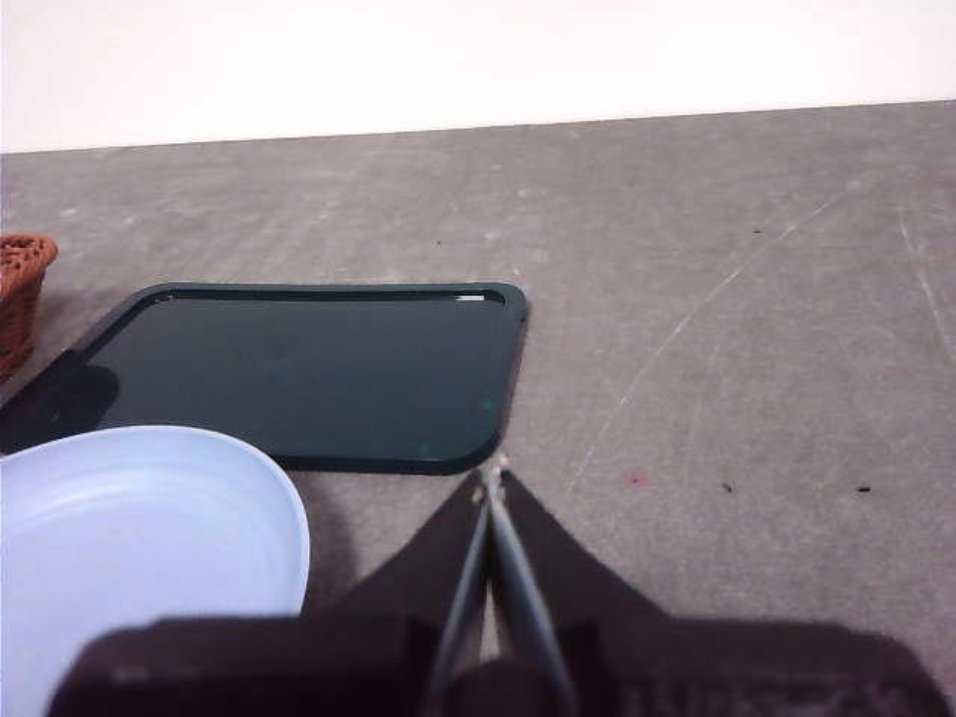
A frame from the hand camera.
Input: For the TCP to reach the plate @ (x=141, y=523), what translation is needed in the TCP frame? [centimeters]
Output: left: 15.3, down: 10.4, forward: 14.6
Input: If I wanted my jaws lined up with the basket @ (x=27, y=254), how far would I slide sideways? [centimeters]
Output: left: 26.5
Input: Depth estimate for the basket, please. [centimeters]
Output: 38.8
